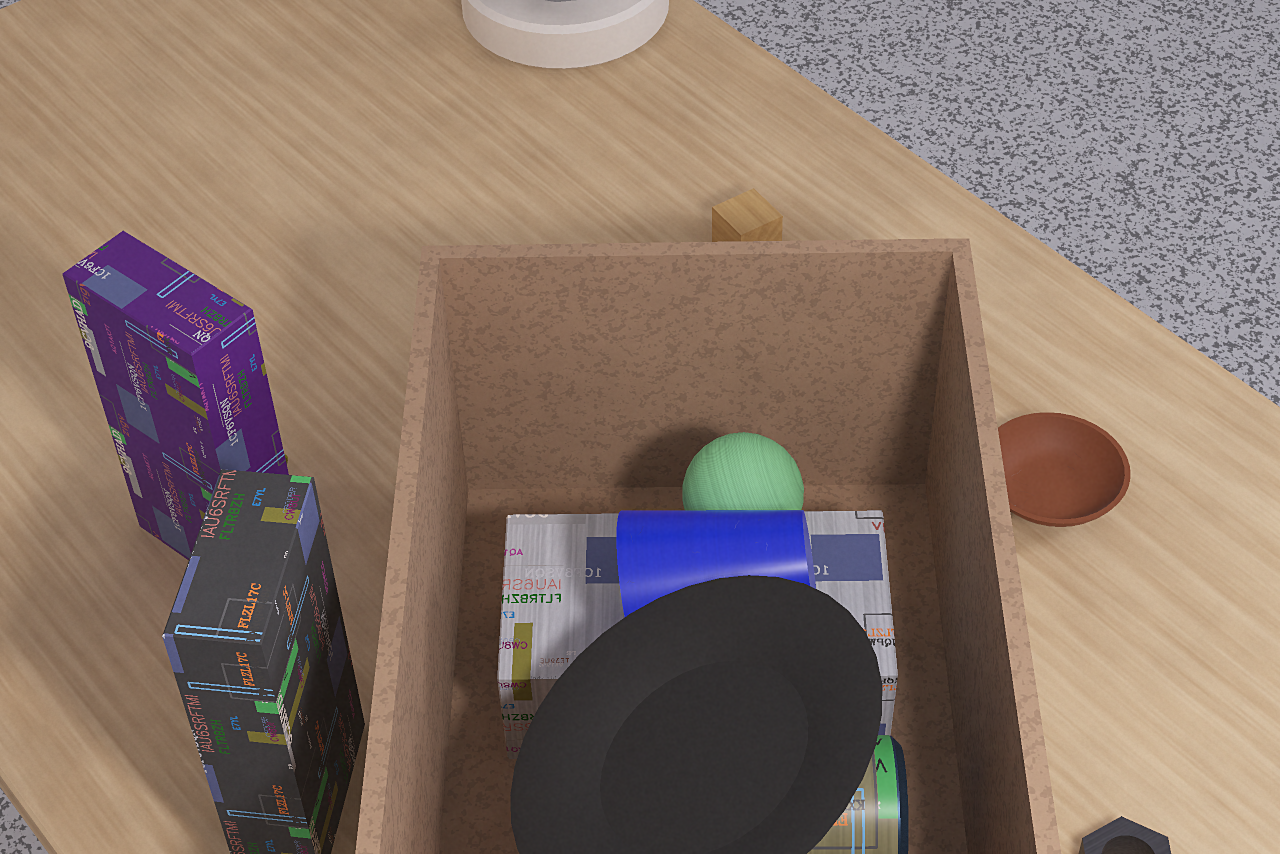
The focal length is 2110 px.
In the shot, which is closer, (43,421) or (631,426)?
(631,426)

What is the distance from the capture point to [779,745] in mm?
842

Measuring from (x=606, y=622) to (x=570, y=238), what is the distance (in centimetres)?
34.9

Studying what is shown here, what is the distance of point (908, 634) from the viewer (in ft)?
3.450

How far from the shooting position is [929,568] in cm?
108.0

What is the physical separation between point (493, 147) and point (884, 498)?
368 mm

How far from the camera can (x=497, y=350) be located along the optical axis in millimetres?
1046

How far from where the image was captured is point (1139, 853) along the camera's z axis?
95.7 centimetres

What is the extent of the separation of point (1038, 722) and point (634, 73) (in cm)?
66.7

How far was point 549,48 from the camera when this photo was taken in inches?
53.27

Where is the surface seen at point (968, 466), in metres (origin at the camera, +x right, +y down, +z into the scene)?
(0.147, 0.018, 0.948)

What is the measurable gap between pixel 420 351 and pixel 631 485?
0.652 ft

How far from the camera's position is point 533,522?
3.334 ft

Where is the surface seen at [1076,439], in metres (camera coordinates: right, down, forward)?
(0.232, 0.007, 1.125)

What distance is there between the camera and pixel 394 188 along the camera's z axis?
1.294 meters

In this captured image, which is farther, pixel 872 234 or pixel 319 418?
pixel 872 234

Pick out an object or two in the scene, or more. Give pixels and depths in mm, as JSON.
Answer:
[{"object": "cube", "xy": [746, 219], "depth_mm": 1223}, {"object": "plate", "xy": [703, 727], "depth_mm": 867}]

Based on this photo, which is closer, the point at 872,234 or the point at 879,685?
the point at 879,685
